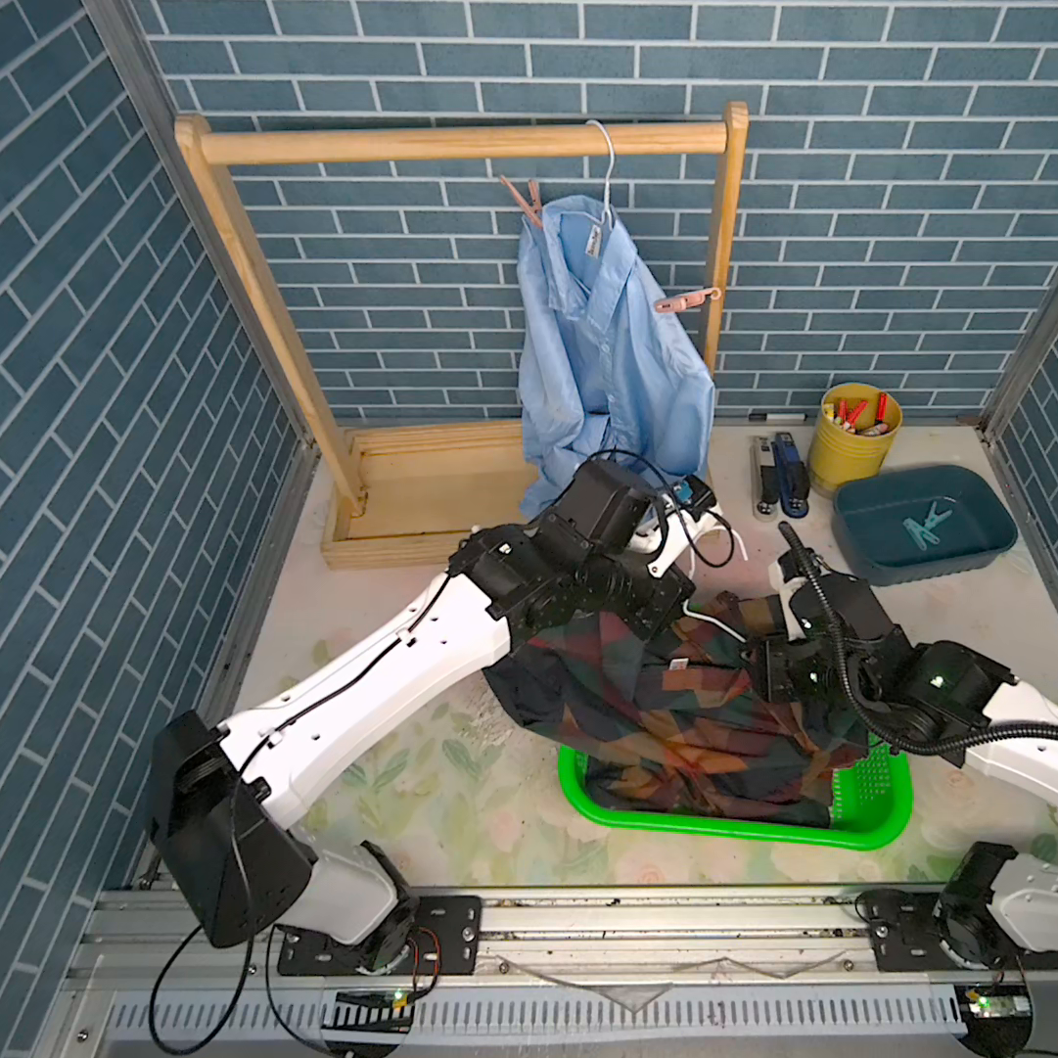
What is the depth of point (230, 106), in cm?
86.8
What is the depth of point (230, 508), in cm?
104.0
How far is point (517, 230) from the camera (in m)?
0.954
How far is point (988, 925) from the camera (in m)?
0.649
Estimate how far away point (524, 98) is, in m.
0.863
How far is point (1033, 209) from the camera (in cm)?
97.9
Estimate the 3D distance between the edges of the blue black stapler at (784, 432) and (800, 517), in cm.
14.6
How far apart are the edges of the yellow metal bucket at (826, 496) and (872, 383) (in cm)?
18.2
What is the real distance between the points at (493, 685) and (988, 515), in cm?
77.1
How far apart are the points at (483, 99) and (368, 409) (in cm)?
59.2
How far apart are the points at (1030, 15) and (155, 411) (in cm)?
110.8
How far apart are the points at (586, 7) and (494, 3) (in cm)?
10.1
